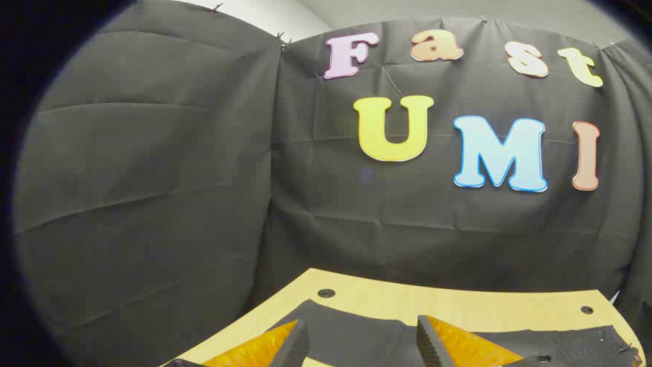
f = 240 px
Depth-wise, how much farther is the spot at pixel (389, 90) than the spot at pixel (503, 240) in centimetres? -> about 24.2 cm
What depth does the camera see the spot at pixel (446, 234) at in centimetres? -> about 76.8 cm
What's the spatial distance between the spot at pixel (249, 333) and the spot at pixel (270, 115) in centimetres? -> about 106.7 cm
How far do you reckon the spot at pixel (446, 234) is from the spot at pixel (440, 179) in centimetres? -> about 23.9 cm
